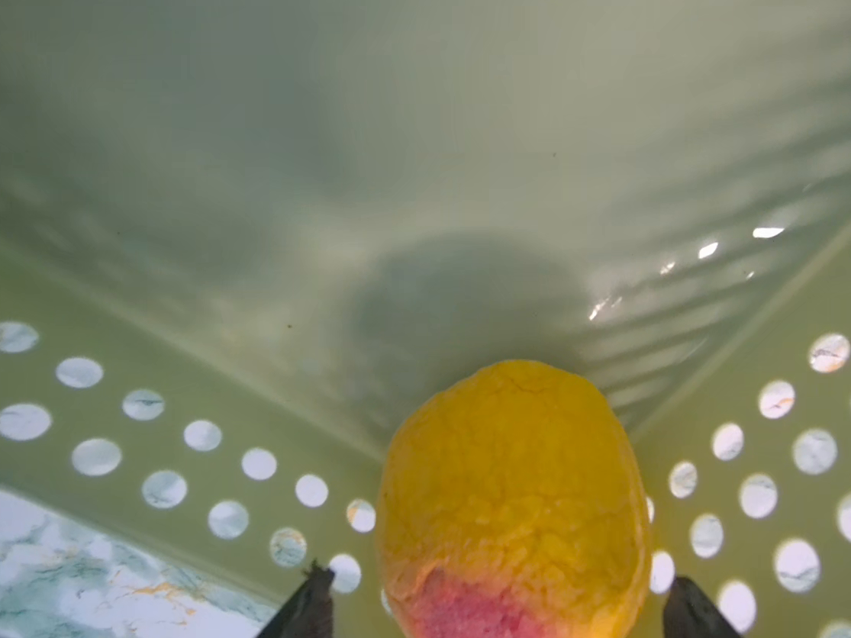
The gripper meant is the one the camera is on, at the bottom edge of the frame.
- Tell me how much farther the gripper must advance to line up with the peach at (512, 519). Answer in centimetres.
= 1.5
